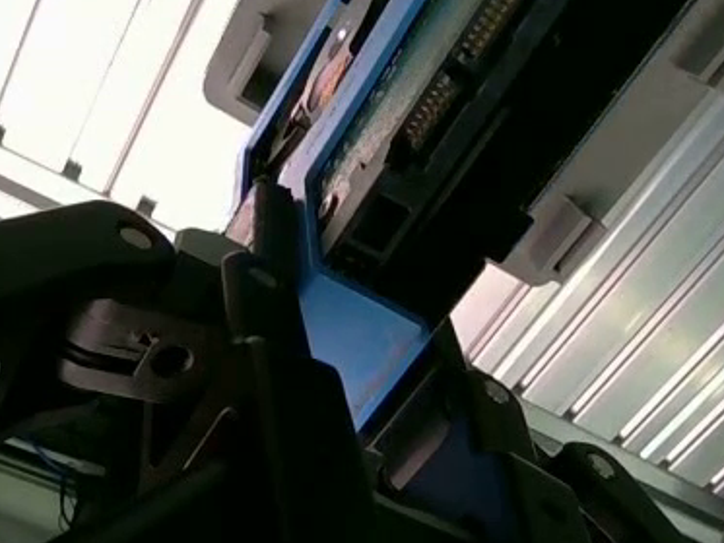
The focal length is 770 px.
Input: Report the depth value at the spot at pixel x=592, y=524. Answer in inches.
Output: 4.5
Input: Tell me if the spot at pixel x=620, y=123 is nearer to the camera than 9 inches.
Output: No.
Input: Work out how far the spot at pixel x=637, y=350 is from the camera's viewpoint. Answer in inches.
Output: 17.9
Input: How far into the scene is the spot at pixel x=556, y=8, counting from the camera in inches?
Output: 4.5
